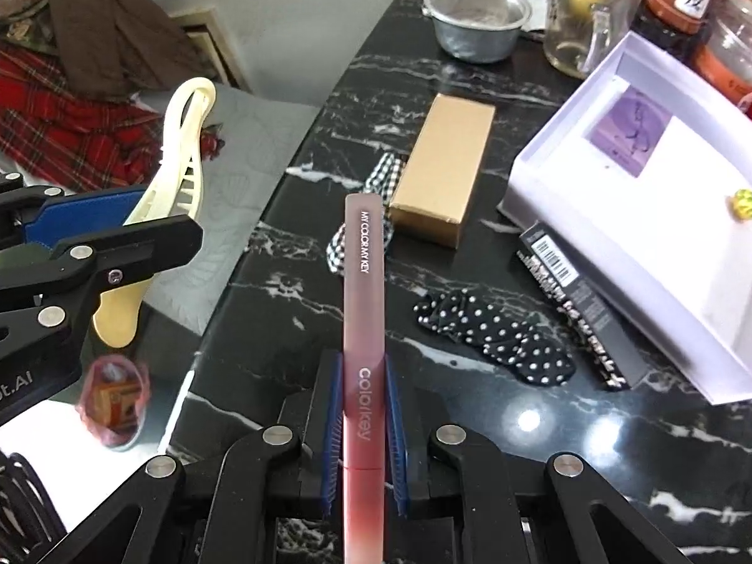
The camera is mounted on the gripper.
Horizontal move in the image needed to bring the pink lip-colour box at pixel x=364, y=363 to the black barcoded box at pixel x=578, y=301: right.
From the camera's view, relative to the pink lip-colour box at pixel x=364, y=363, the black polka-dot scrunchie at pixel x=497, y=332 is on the right.
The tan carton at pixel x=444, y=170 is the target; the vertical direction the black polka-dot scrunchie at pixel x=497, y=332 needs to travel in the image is up.
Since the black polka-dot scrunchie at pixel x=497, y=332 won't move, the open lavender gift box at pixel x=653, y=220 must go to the left in the image to meet it.
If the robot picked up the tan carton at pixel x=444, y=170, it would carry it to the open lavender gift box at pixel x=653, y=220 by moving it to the right in the frame.
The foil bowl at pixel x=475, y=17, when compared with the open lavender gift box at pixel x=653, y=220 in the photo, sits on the left.
